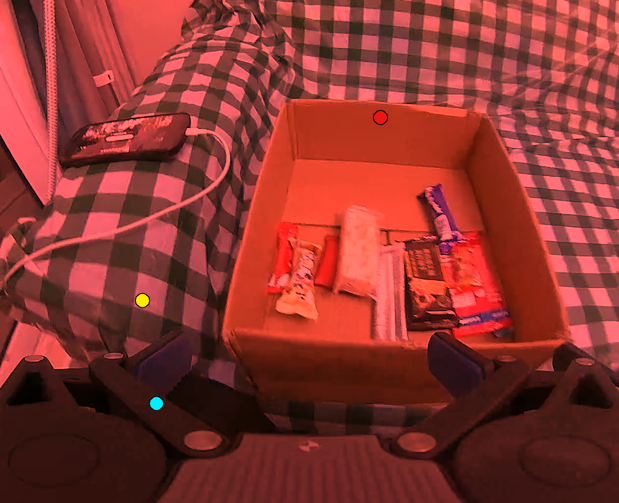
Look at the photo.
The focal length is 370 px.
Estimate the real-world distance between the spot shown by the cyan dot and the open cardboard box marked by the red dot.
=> 455 mm.
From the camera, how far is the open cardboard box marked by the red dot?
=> 452 mm.
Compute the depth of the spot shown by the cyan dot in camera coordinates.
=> 70 mm.
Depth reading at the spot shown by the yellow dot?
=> 279 mm.
